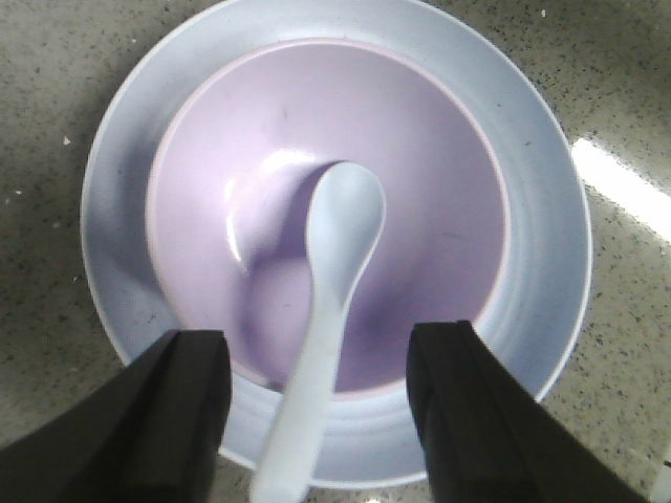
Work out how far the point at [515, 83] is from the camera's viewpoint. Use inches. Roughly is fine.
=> I'd say 10 inches.
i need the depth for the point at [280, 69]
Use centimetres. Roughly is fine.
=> About 21 centimetres from the camera.
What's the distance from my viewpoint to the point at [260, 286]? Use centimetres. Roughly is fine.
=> The camera is 23 centimetres from the point at [260, 286].
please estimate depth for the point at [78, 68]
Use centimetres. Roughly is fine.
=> 25 centimetres or so.
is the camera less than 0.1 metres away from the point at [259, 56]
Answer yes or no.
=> no
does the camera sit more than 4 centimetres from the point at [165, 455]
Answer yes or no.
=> yes
